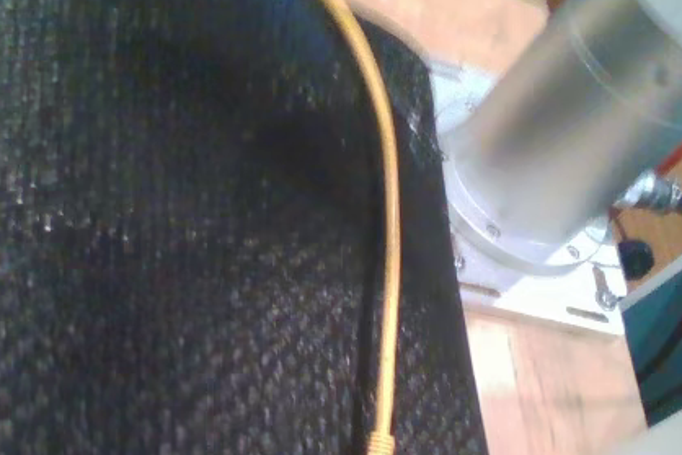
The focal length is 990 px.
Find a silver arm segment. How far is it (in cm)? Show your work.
Position in the image: (580, 103)
Opposite edges: (546, 23), (662, 159)
Size in pixels = sqrt((662 - 546)^2 + (159 - 23)^2) = 179 px
Real size ≈ 9.4 cm
Depth = focal length * real size / size in pixels = 990 * 9.4 / 179 = 52.0 cm
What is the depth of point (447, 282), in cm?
44.5
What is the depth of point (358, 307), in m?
0.412
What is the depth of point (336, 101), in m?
0.477
